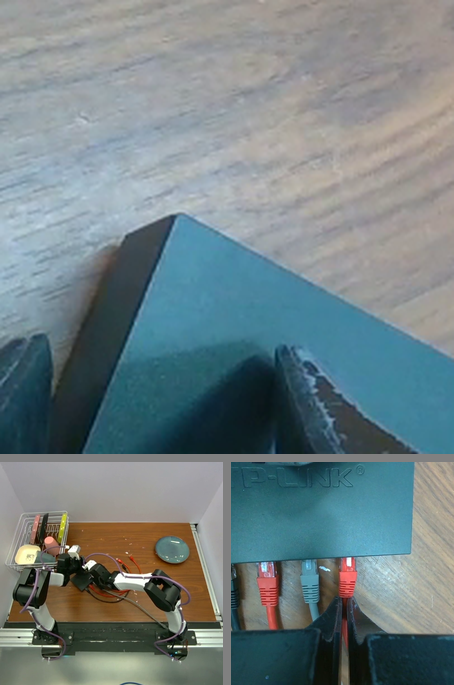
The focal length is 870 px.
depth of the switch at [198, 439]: 5.7 inches
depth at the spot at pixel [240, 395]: 5.9 inches
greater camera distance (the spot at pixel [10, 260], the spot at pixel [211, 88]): The spot at pixel [211, 88]
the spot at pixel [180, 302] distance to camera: 5.8 inches
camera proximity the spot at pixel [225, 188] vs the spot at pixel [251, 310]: The spot at pixel [251, 310]
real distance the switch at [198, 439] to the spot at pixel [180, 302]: 0.9 inches
